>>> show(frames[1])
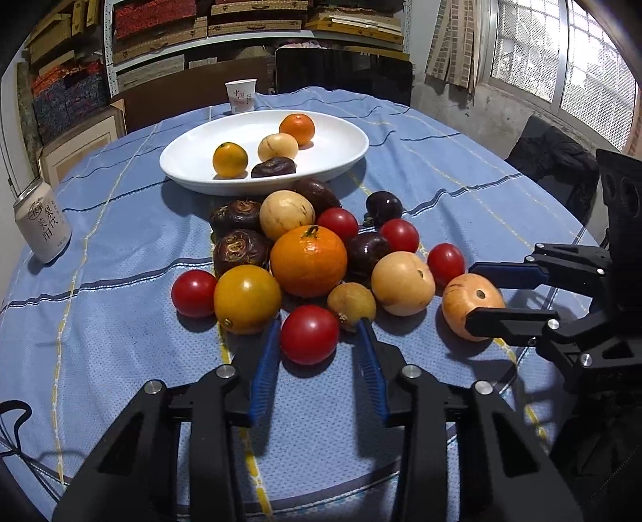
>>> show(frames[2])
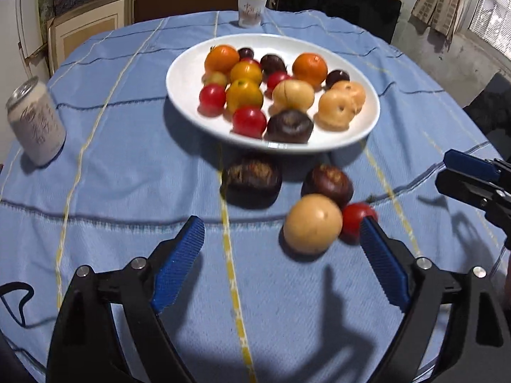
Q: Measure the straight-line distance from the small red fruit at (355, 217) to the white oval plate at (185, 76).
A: 0.232 m
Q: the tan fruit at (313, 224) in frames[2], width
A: 0.042 m
